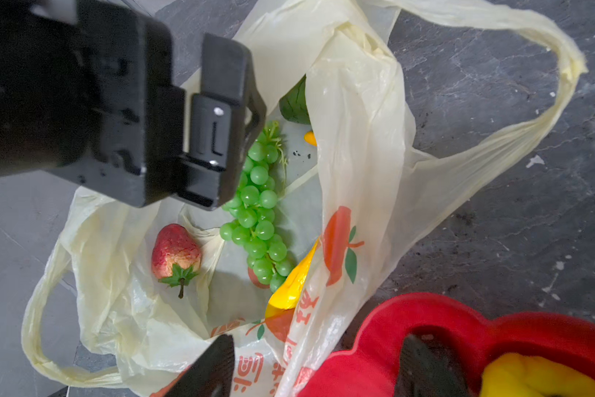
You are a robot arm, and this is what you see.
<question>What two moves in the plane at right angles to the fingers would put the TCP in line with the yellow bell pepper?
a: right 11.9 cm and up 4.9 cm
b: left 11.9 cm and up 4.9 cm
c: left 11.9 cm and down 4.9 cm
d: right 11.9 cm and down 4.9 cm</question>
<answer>d</answer>
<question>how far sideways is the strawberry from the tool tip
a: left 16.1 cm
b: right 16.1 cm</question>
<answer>a</answer>
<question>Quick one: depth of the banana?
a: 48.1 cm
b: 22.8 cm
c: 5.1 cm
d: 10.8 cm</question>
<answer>b</answer>
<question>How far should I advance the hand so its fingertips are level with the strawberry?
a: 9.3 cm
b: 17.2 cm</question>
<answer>b</answer>
